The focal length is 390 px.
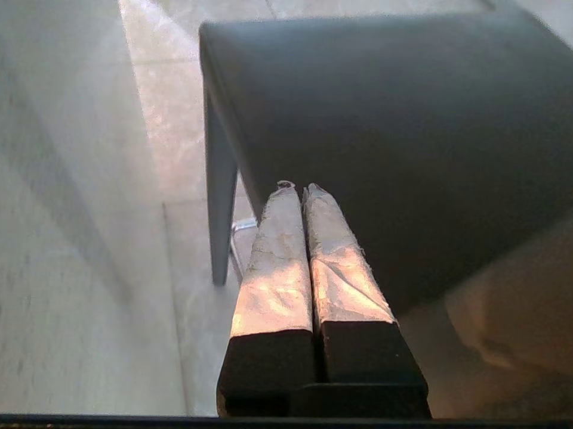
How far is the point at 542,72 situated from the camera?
399 mm

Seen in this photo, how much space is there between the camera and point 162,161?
105.6 cm

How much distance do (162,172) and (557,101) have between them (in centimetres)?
88.5

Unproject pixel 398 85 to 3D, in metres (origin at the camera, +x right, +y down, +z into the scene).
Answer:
(0.099, -0.115, 0.352)

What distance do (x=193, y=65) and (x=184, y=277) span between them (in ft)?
2.724

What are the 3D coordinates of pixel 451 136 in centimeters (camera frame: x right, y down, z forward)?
(13.5, -6.5, 32.7)

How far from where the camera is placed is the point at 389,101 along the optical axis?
33.8cm

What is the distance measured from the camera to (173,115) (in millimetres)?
1172

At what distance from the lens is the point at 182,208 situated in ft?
3.178

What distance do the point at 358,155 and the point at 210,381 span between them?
612mm

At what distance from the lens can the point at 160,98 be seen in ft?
3.974

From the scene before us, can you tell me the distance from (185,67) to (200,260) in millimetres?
774

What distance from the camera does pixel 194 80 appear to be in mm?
1293

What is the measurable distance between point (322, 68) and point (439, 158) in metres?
0.133

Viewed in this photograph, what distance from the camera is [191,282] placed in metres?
0.852

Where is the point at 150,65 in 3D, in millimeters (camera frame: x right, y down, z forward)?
(-469, -514, 1307)

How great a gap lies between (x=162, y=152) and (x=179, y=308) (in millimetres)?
472

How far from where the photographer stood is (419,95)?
348 millimetres
